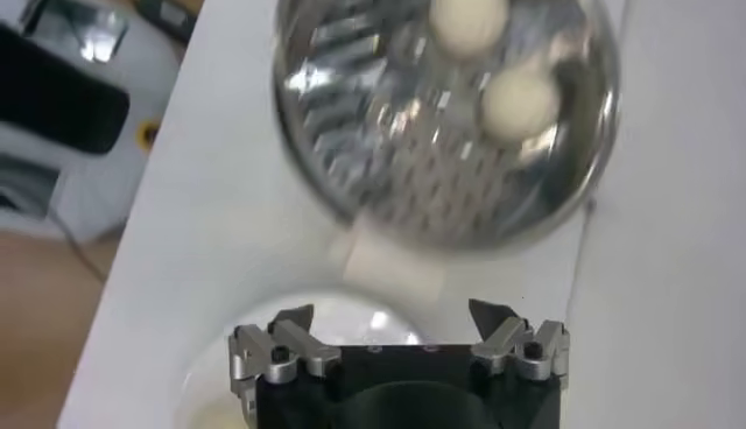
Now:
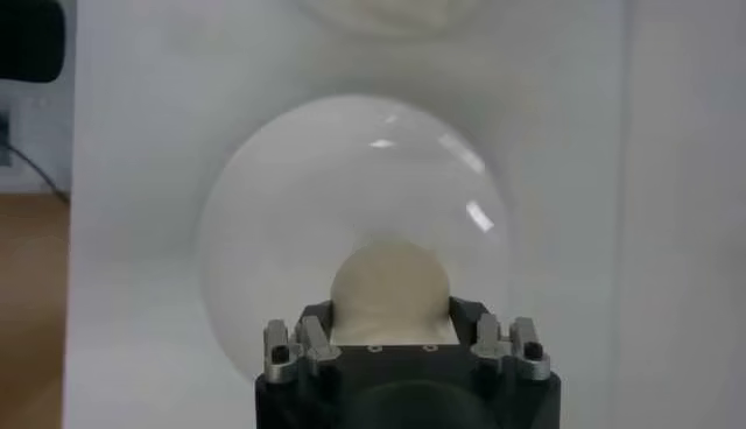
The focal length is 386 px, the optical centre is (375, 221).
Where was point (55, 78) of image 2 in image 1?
[106, 152]
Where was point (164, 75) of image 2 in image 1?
[191, 243]
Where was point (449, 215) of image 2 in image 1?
hidden
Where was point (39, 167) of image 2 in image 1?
[68, 224]
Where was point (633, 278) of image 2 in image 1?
out of view
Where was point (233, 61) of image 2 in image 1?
[247, 239]
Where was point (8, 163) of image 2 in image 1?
[43, 217]
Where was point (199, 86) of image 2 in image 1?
[216, 256]
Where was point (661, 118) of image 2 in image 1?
[600, 332]
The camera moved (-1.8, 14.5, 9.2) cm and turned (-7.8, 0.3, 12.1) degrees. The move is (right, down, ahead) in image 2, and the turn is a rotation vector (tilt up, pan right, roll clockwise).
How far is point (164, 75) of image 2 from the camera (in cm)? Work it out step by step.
Match in image 1: (191, 243)
Lens distortion: small
Without the rotation = (191, 243) rotated by (7.8, -0.3, -12.1) degrees = (193, 229)
Disparity in y = 229 - 75 = 154 px
Pixels from centre = 229 - 221 = 8 px
Depth = (focal length · move down - pixels from centre · move ahead) / disparity = (386 · 14.5 - 8 · 9.2) / 154 = (5597 - 73.6) / 154 = 5523.4 / 154 = 35.9 cm
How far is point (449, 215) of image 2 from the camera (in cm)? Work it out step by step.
Match in image 1: hidden, so can't triangulate
Depth by eye ≈ 41.1 cm
